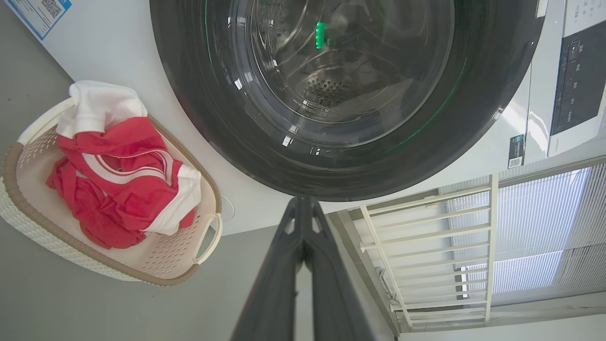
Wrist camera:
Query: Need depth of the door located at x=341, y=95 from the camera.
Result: The estimated depth of the door located at x=341, y=95 from the camera is 37.6 cm.
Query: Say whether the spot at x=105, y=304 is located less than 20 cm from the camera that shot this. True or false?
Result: false
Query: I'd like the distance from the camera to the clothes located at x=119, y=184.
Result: The range from the camera to the clothes located at x=119, y=184 is 33.8 cm.
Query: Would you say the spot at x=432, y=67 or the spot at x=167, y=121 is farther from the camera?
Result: When the spot at x=432, y=67 and the spot at x=167, y=121 are compared by camera distance, the farther is the spot at x=167, y=121.
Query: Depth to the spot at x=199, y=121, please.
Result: From the viewpoint of this photo, the spot at x=199, y=121 is 36.4 cm away.
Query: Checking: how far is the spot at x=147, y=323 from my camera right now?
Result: The distance between the camera and the spot at x=147, y=323 comes out to 40.5 cm.
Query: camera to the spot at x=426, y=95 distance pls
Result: The spot at x=426, y=95 has a depth from the camera of 31.8 cm.
